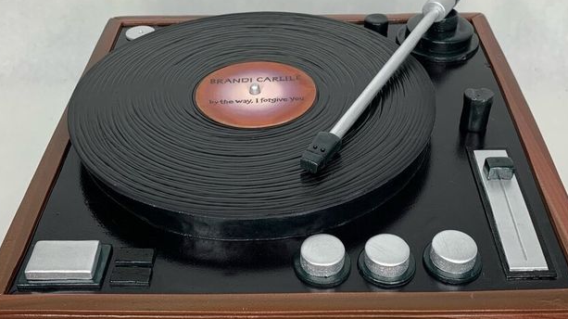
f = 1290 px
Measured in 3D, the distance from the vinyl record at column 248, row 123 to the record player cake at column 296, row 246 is 11.7 cm.
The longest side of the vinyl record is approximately 25.5 cm.
